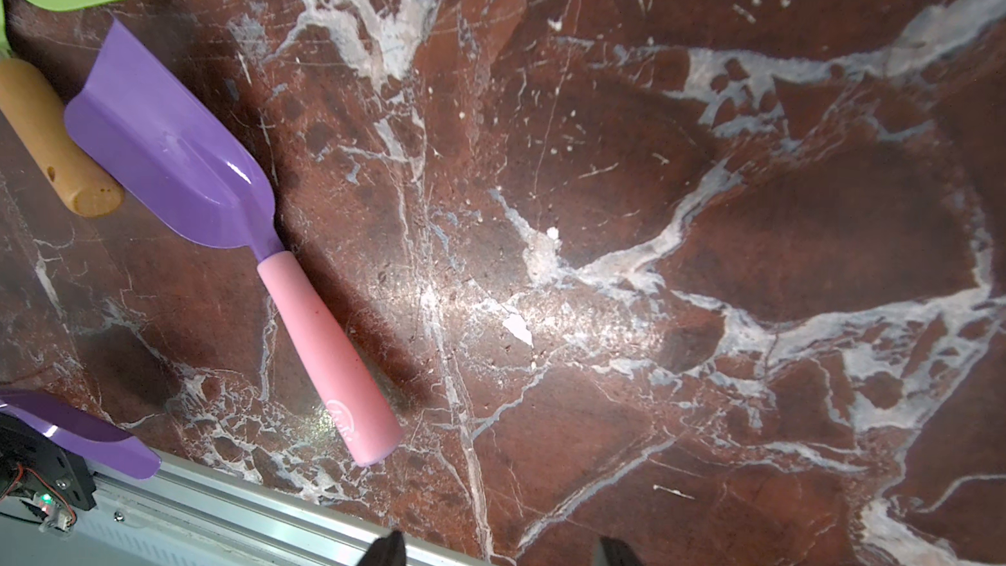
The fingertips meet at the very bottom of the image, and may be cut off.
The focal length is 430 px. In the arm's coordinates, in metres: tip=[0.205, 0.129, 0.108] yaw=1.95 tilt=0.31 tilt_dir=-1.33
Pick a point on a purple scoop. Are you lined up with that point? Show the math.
Purple scoop: at (143, 127)
Going straight down, the gripper lands at: (573, 333)
Gap right in the image ≈ -0.192 m
Gap up in the image ≈ 0.074 m
Image right, in the arm's axes = (cos(yaw), sin(yaw)) = (cos(1.95), sin(1.95)) = (-0.370, 0.929)
Image up, in the arm's axes = (-sin(yaw), cos(yaw)) = (-0.929, -0.370)
Move = gap right · image right + gap up · image up = -0.192 · (-0.370, 0.929) + 0.074 · (-0.929, -0.370) = (0.002, -0.206) m
Target = tip + move = (0.205, 0.129) + (0.002, -0.206) = (0.207, -0.077) m
Distance to move = √(0.002² + (-0.206)²) = 0.206 m
Lined up (within 0.02 m)? 0.206 ≥ 0.02, so no
